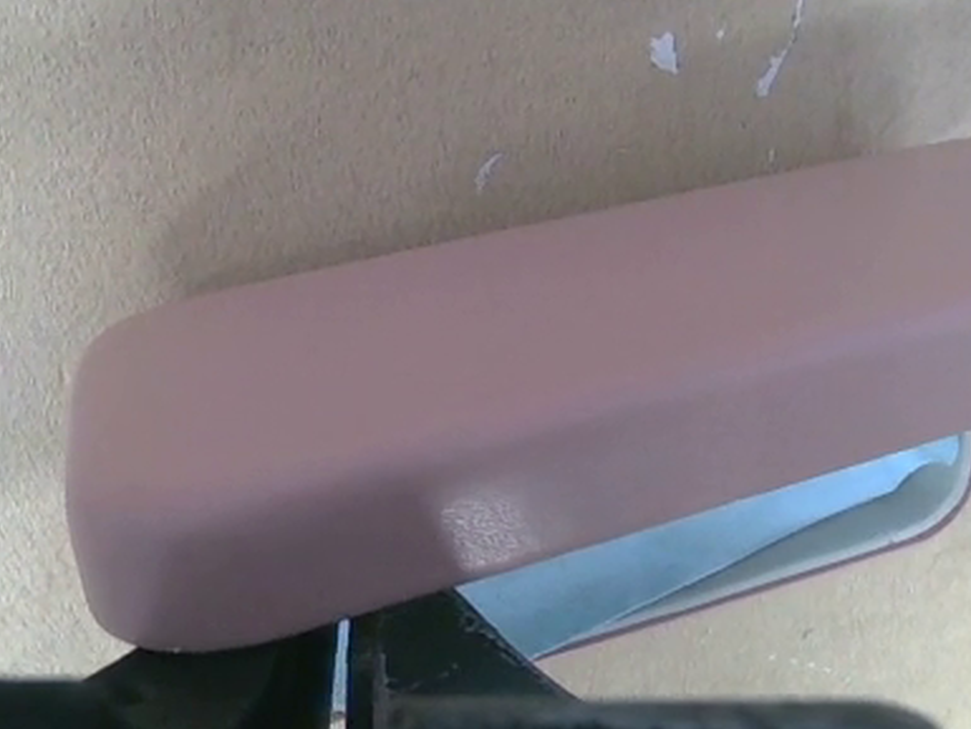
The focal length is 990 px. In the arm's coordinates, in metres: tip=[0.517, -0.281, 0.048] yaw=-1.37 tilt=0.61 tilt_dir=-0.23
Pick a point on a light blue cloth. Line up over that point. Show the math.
Light blue cloth: at (563, 601)
Spot straight below the gripper: (316, 443)
Offset right in the picture ≈ 0.049 m
Offset up in the picture ≈ -0.039 m
Picture right, in the arm's axes = (cos(yaw), sin(yaw)) = (cos(-1.37), sin(-1.37)) = (0.199, -0.980)
Picture up, in the arm's axes = (-sin(yaw), cos(yaw)) = (0.980, 0.199)
Move = offset right · picture right + offset up · picture up = 0.049 · (0.199, -0.980) + (-0.039) · (0.980, 0.199) = (-0.028, -0.056) m
New position = tip + move = (0.517, -0.281) + (-0.028, -0.056) = (0.489, -0.337) m
Distance to move = √((-0.028)² + (-0.056)²) = 0.063 m
Lined up to begin with (within 0.02 m)? 0.063 ≥ 0.02, so no
